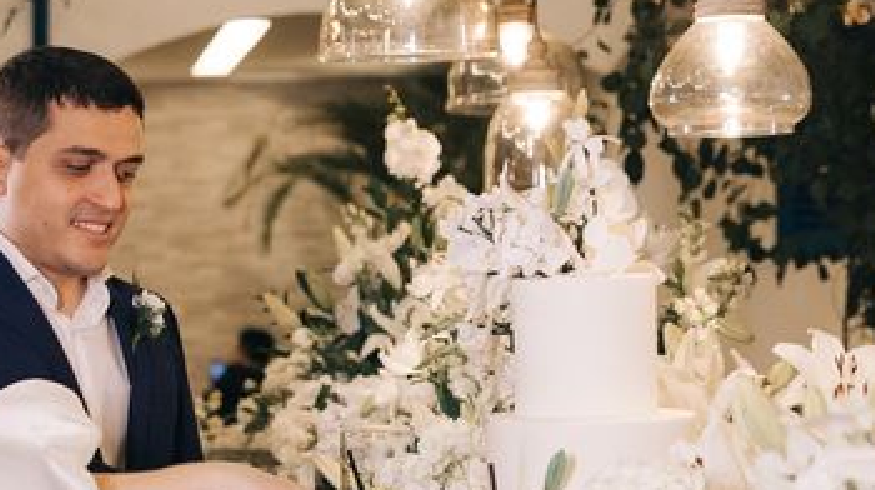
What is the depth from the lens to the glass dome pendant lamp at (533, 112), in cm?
543.4
